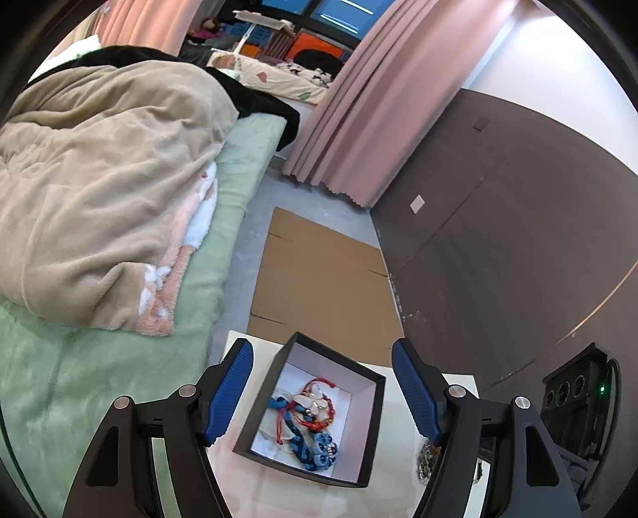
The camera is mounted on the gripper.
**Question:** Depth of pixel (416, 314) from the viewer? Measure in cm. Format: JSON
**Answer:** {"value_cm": 105.0}

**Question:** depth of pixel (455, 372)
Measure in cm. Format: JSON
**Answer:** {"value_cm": 75.1}

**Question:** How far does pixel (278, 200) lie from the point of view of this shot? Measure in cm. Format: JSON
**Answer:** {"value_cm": 131.1}

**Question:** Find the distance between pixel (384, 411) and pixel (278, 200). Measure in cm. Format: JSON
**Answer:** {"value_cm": 124.4}

